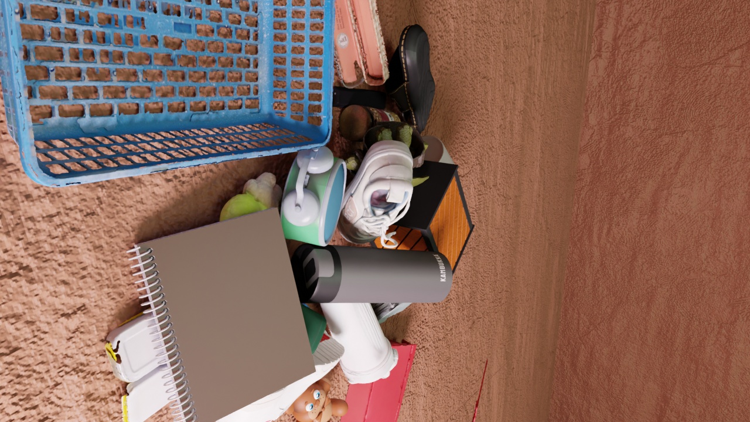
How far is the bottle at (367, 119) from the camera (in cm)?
85.8
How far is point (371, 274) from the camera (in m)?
0.760
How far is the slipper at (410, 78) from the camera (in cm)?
91.9
